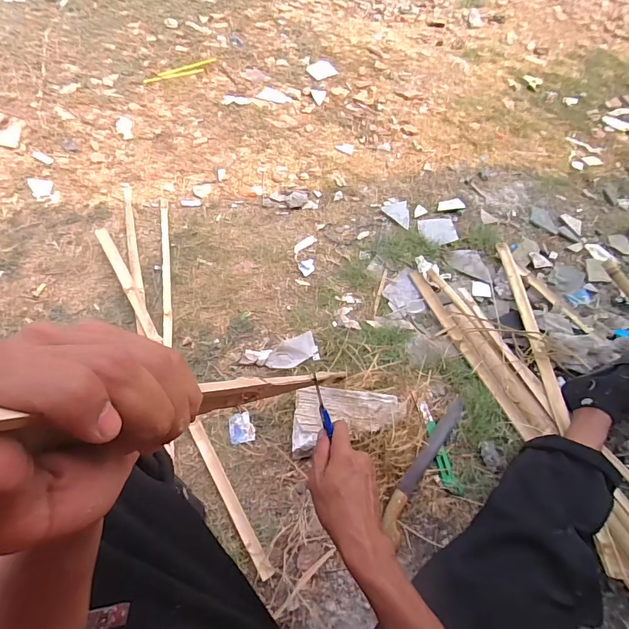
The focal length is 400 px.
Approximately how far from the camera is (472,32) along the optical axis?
2.118m

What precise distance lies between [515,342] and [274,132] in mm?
1082

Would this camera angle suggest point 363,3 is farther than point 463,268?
Yes

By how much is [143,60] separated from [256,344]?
1.456 metres

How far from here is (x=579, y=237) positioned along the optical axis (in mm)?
1191

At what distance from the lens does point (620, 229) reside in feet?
4.103

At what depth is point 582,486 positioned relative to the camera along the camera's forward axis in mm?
640

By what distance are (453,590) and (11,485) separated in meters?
0.572

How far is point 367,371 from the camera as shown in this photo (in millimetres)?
867

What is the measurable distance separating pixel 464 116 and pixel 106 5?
5.664 ft

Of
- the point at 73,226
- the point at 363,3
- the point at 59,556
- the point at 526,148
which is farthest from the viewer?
the point at 363,3

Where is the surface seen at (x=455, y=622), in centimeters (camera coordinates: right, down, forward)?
(16.8, 36.8, 47.2)

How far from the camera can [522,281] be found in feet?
3.548

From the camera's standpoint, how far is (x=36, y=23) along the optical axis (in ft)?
5.595

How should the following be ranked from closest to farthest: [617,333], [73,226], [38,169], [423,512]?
[423,512] → [617,333] → [73,226] → [38,169]

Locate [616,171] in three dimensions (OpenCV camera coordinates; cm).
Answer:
(114.9, -54.4, 150.1)

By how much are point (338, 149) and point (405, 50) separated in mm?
871

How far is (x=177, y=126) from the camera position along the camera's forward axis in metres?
1.436

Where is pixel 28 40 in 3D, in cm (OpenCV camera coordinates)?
(-116.5, -111.7, 160.8)

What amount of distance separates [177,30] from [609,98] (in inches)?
78.30

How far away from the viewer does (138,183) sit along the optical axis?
1266 mm

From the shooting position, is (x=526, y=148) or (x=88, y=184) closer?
(x=88, y=184)

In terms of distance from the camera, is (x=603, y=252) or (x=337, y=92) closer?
(x=603, y=252)
